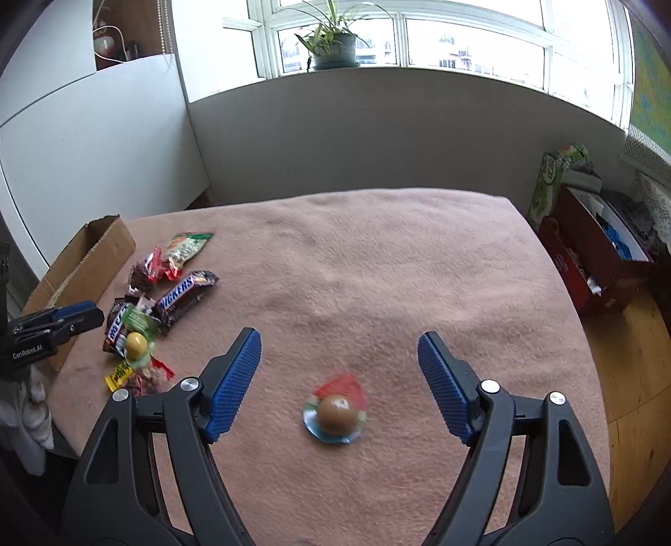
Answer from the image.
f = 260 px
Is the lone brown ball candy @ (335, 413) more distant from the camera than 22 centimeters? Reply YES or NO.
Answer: NO
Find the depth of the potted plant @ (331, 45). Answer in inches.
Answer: 20.3 inches
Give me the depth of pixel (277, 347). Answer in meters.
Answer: 0.197 meters
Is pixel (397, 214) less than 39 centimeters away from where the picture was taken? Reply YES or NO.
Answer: YES
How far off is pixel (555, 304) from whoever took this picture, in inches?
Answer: 7.3 inches
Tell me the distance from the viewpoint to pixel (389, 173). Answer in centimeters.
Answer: 70.9 centimeters
